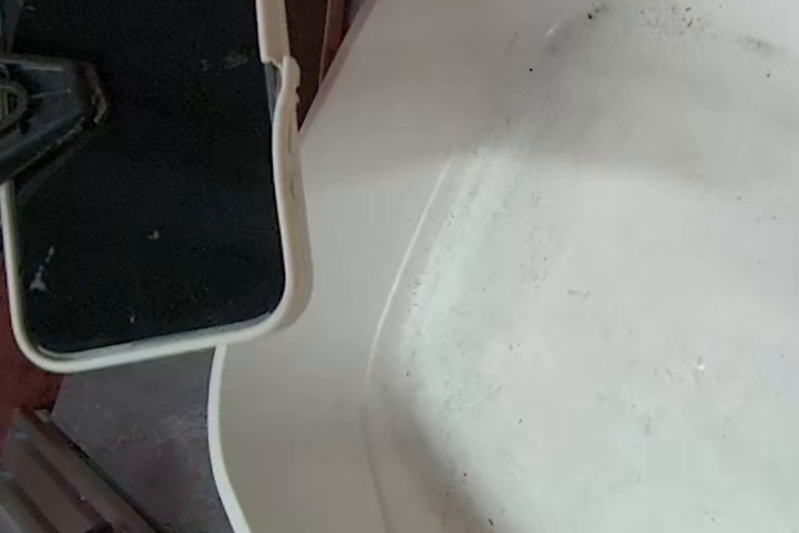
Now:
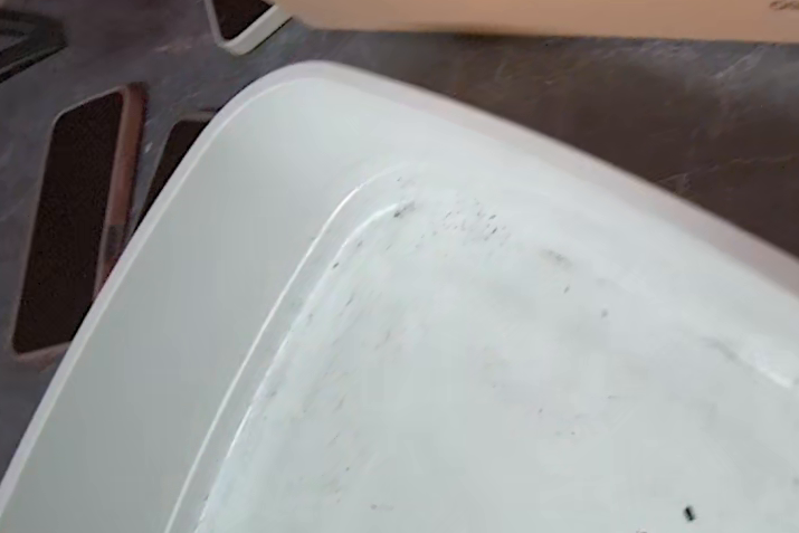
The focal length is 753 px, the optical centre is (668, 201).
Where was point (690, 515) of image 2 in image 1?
out of view
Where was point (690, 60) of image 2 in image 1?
out of view
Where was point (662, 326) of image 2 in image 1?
out of view
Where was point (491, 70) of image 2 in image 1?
out of view
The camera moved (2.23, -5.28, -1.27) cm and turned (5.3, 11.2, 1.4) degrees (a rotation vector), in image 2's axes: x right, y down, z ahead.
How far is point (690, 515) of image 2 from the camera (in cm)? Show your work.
Match in image 1: out of view, so can't triangulate
Depth by eye ≈ 26.9 cm
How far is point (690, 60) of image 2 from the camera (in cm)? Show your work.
Match in image 1: out of view, so can't triangulate
Depth by eye ≈ 32.6 cm
